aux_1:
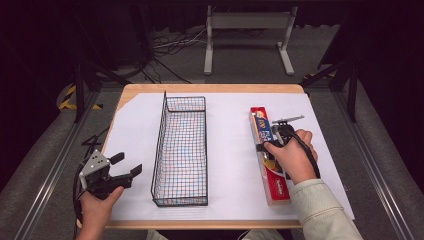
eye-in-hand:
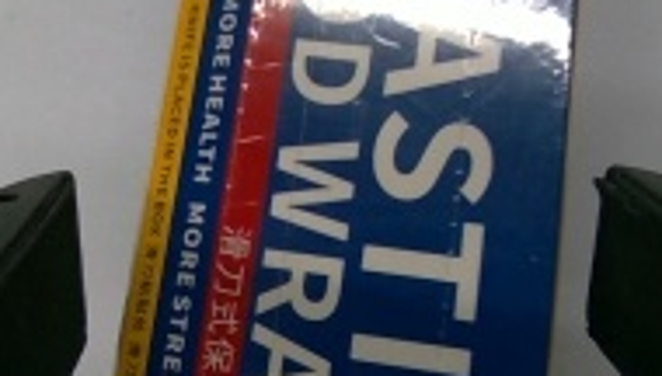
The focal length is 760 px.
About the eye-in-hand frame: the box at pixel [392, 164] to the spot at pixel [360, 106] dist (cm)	0.8
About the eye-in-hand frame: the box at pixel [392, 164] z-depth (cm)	9.2
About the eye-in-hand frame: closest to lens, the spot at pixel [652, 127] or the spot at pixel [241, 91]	spot at pixel [241, 91]
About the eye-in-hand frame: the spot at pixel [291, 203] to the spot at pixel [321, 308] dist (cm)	1.3
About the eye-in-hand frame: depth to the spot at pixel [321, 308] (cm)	8.9
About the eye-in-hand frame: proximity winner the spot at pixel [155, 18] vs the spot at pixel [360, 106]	spot at pixel [360, 106]
